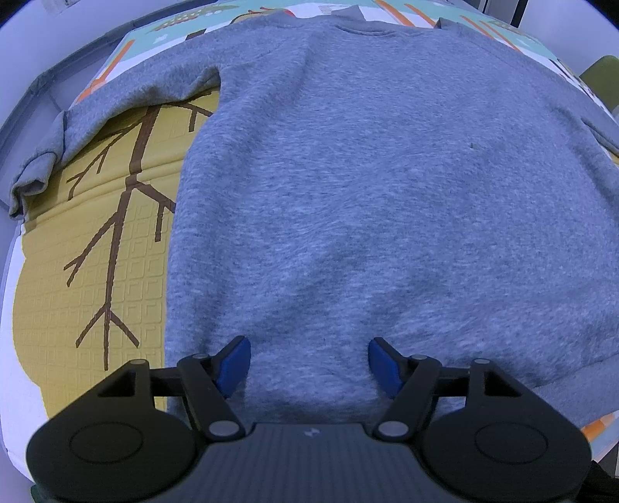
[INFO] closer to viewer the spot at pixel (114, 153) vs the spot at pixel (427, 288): spot at pixel (427, 288)
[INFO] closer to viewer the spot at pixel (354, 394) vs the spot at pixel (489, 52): spot at pixel (354, 394)
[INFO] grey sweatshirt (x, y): (387, 186)
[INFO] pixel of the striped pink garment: not visible
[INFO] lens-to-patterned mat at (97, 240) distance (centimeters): 20.0
